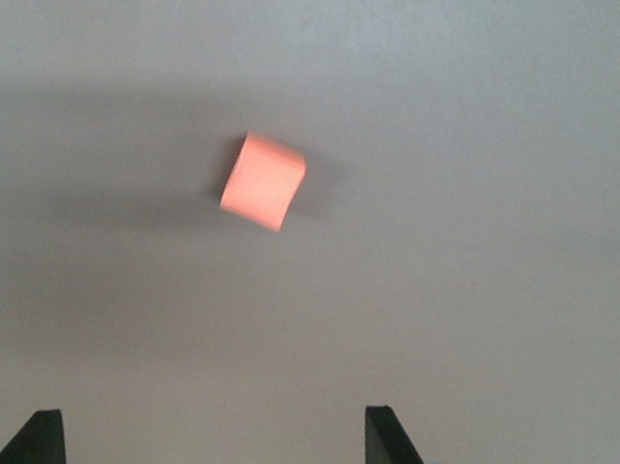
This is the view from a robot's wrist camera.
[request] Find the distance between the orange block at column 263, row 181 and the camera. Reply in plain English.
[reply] Looking through the camera, the orange block at column 263, row 181 is about 47.1 cm away.
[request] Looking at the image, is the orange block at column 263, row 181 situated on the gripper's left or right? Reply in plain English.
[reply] With the gripper as reference, the orange block at column 263, row 181 sits to the right.
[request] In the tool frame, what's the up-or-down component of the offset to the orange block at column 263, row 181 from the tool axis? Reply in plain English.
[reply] The TCP, moving up or down in the tool frame to center on the orange block at column 263, row 181, needs to go 6.7 cm up.
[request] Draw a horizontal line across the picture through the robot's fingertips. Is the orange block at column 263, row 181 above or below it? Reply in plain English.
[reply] In the picture, the orange block at column 263, row 181 is above the robot's fingertips.
